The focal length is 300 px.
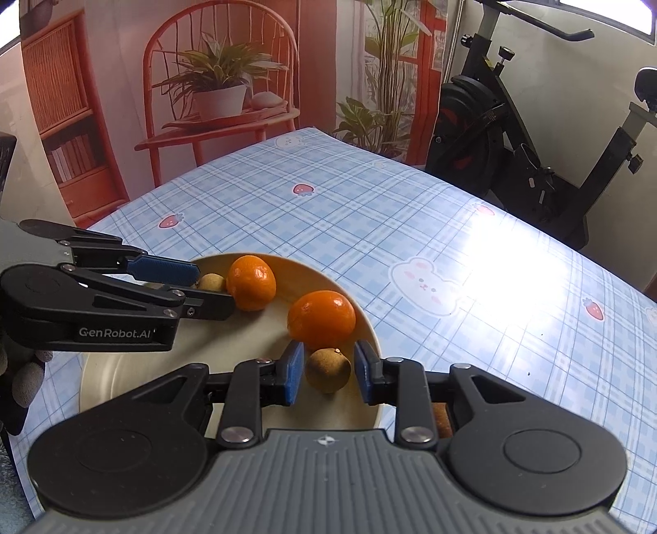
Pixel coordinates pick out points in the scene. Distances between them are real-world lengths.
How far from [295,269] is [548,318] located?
221 millimetres

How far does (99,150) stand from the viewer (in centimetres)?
62.7

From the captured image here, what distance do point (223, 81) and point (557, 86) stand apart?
1.147 metres

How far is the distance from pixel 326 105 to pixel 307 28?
0.250 m

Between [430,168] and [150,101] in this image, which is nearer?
[150,101]

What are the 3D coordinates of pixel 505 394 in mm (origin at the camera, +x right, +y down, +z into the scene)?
(50, 33, 70)

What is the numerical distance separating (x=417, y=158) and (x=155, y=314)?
1119mm

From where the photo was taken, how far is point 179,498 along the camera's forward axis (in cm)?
3.6

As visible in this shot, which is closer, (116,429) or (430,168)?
(116,429)

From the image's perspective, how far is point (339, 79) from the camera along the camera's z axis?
0.781 meters

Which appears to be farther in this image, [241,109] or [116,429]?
[241,109]

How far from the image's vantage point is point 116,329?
10.4 centimetres

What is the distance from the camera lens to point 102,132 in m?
0.601

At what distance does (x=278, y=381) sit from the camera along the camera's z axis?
9.7 centimetres

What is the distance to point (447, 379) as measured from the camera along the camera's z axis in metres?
0.089

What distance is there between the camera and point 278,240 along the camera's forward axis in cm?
29.1

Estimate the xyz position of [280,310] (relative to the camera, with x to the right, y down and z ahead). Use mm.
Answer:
(-31, 26, 221)

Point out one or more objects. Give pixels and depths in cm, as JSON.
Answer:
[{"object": "orange", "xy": [321, 319], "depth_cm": 17.7}, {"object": "potted plant", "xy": [218, 95], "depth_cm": 69.3}, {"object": "plate", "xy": [123, 382], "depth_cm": 17.0}]
